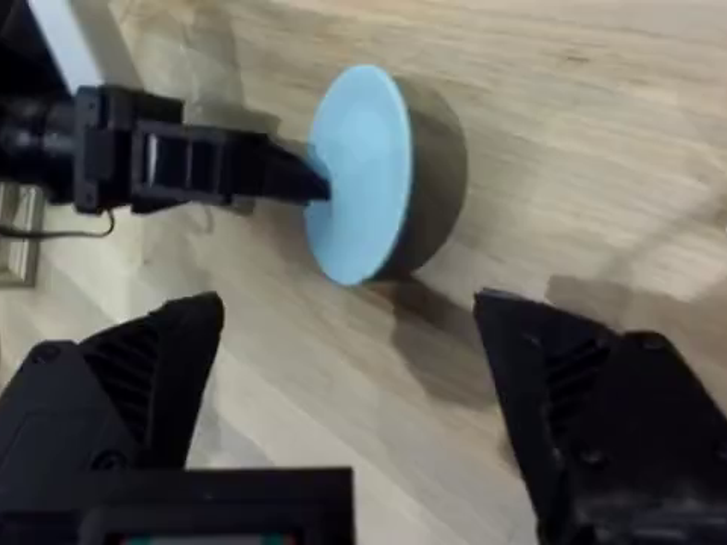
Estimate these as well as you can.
The segment joining point 53,40 and the plate at pixel 361,167 has a length of 176 mm.
The range offset of point 167,77 beyond point 611,500 is 315 mm.
Straight-line distance, point 611,500 to point 203,501: 75 mm.
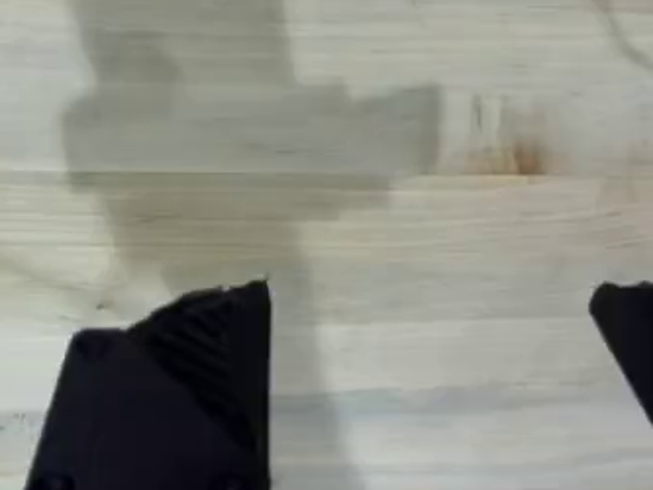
The segment joining point 289,336 and point 577,214 has a length of 188 mm.
The range offset of point 581,259 beyond point 308,146 is 72 mm.
Straight-line distance, point 308,146 to point 581,259: 191 mm.
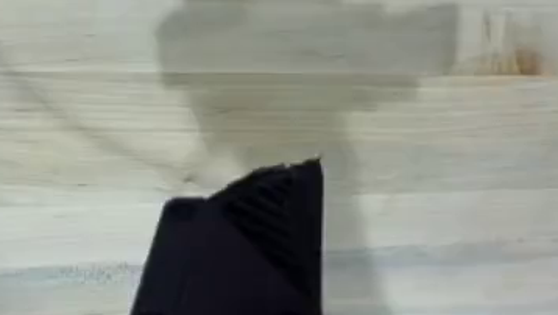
The segment joining point 192,8 and point 359,122 has a length of 136 mm.
Straight-line distance, point 0,306 to point 454,130: 345 mm.
